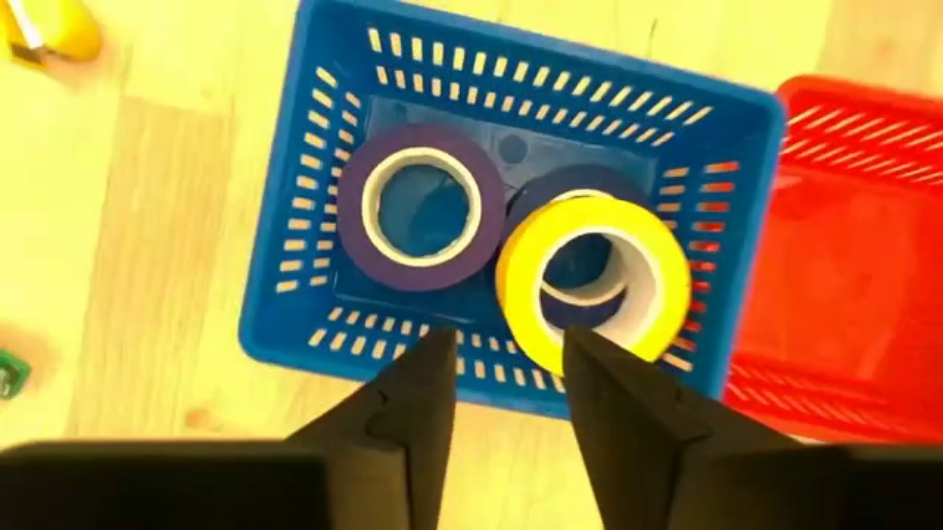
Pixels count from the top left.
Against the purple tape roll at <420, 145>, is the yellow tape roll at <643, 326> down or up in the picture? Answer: down
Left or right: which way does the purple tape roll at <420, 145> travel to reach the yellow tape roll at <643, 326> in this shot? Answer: right
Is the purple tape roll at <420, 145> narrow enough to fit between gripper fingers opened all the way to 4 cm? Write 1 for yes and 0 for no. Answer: 0
